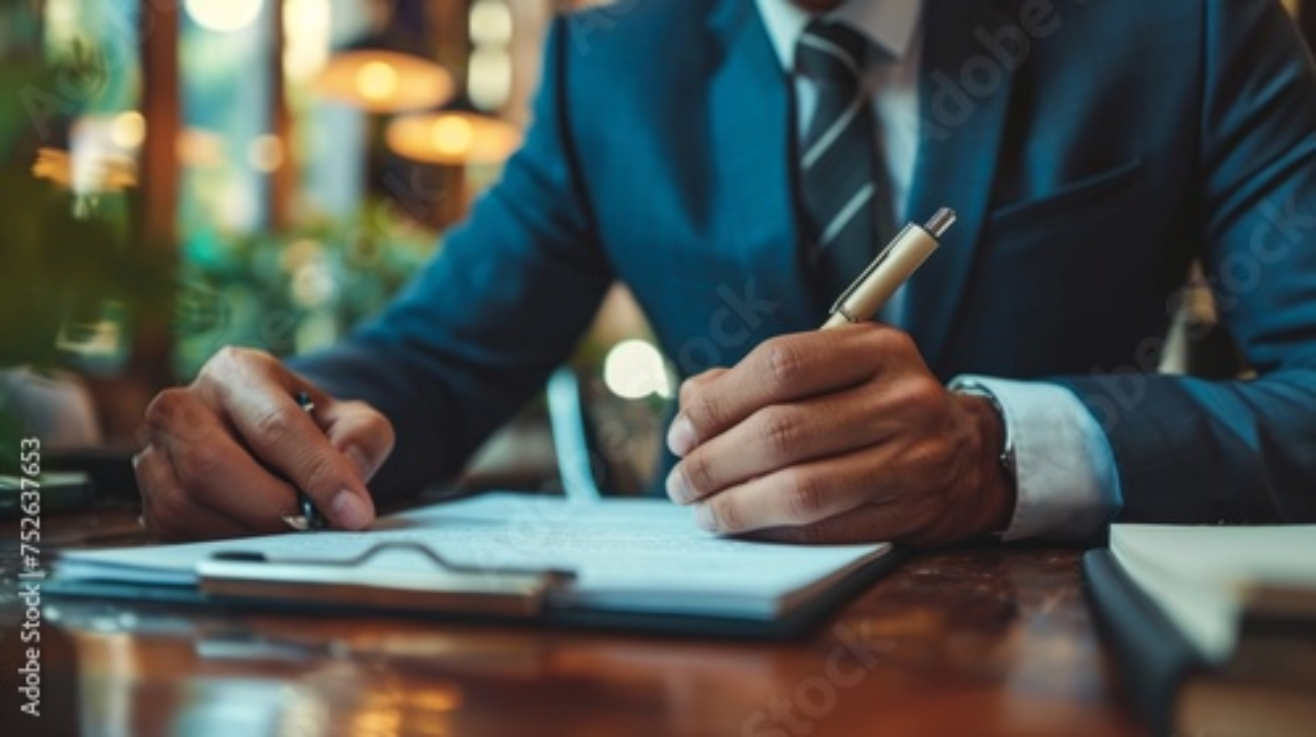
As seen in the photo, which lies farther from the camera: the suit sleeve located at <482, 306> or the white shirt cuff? The suit sleeve.
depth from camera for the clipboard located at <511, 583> 57.5 cm.
